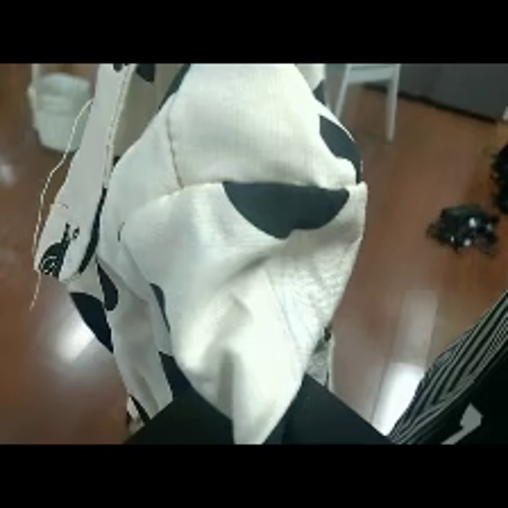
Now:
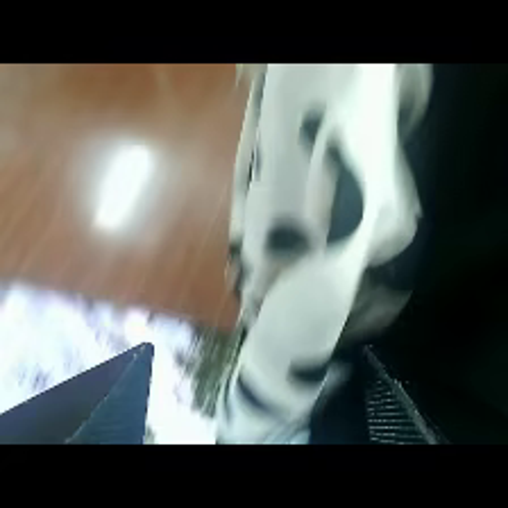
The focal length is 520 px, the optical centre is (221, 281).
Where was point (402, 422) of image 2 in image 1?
on the gripper
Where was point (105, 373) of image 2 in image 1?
on the gripper
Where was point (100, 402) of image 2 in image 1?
on the gripper
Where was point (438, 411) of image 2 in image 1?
on the gripper
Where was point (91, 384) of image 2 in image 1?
on the gripper
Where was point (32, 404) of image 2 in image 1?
on the gripper
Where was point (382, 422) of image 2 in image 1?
on the gripper
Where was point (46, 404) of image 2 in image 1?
on the gripper
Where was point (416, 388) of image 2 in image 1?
on the gripper
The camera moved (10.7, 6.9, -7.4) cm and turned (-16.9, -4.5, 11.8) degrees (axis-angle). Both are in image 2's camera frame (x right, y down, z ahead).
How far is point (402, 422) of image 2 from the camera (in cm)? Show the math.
Same point in image 1: it moves with the camera, so can't triangulate
Estimated depth ≈ 13.5 cm
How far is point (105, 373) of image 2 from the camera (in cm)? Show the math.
Same point in image 1: it moves with the camera, so can't triangulate
Estimated depth ≈ 13.6 cm
